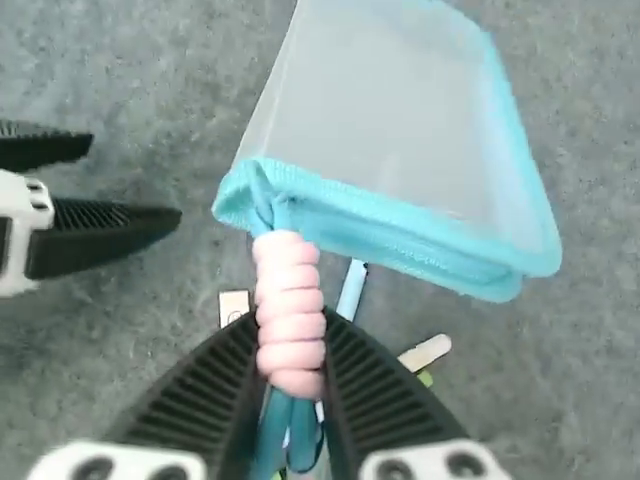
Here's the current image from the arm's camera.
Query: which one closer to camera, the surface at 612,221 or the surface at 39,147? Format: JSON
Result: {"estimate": "surface at 39,147"}
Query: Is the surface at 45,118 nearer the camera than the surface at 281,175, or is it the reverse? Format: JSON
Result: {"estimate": "surface at 281,175"}
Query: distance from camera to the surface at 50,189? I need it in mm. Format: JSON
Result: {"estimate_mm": 250}
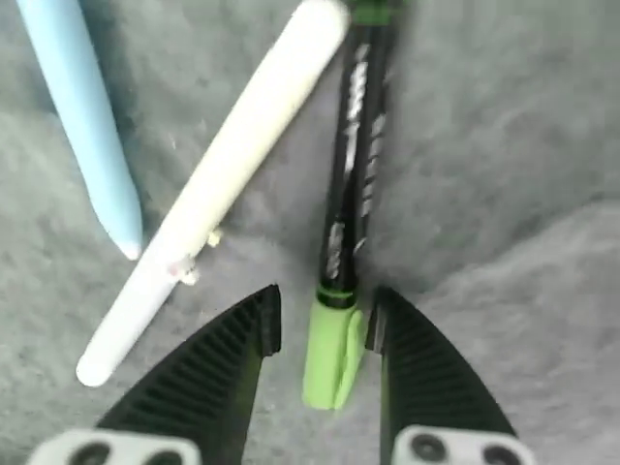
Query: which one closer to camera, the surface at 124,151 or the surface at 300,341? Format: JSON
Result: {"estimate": "surface at 124,151"}
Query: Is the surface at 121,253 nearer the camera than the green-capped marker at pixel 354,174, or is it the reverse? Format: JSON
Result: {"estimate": "green-capped marker at pixel 354,174"}
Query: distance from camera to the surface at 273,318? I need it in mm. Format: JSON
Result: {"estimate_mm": 116}
